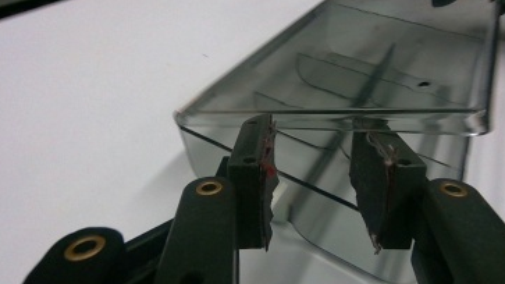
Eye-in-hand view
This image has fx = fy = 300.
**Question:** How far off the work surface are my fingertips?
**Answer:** 5.7 cm.

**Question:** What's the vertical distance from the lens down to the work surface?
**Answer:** 14.1 cm.

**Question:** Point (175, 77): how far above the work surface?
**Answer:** 0.0 cm.

